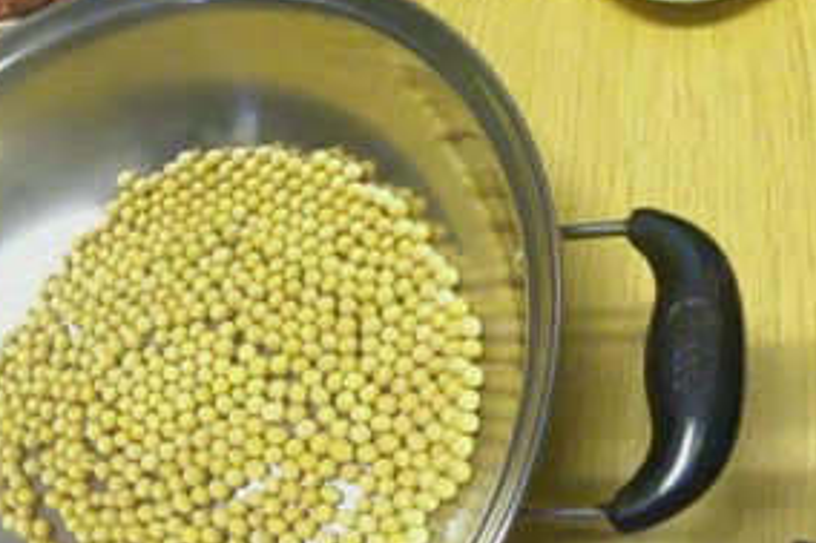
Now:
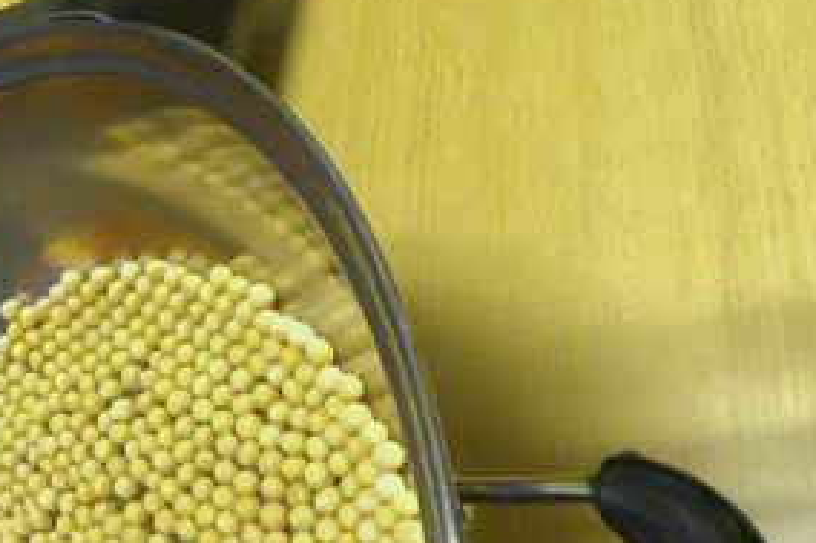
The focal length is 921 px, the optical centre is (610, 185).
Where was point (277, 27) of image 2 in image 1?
out of view
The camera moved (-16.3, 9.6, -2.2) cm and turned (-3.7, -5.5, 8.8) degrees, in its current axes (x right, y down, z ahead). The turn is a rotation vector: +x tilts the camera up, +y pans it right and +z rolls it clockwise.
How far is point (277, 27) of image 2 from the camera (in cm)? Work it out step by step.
Match in image 1: out of view, so can't triangulate
Depth by eye ≈ 42.3 cm
